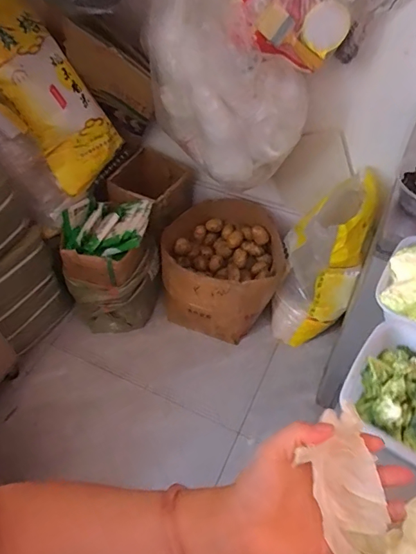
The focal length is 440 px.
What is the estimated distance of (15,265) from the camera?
59.79 inches

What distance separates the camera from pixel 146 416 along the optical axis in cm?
161.0

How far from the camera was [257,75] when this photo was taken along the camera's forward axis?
1.20 m

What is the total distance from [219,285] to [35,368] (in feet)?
2.54

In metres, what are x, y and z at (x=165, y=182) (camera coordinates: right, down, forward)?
(-0.184, -0.403, 1.865)

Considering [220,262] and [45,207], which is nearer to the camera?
[45,207]

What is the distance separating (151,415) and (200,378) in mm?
237

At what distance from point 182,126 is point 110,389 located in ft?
3.24

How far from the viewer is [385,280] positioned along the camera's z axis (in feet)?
2.61

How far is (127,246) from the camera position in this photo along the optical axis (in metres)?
1.56

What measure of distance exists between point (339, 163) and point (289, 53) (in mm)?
482

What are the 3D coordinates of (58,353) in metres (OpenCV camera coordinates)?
(-0.586, 0.297, 1.681)

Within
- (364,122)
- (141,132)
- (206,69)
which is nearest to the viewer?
(206,69)

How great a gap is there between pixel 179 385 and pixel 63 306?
0.58 m

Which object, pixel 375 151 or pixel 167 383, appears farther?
pixel 167 383

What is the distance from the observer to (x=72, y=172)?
5.376 feet

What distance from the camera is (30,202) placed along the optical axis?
1.57m

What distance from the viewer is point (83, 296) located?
5.366 feet

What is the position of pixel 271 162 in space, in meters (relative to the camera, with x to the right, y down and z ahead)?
(0.202, -0.368, 1.409)

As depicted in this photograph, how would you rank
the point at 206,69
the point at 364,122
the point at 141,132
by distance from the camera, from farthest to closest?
the point at 141,132, the point at 364,122, the point at 206,69

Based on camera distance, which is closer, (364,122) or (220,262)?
(364,122)

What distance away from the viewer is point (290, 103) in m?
1.23

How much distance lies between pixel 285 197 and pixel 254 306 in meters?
0.45
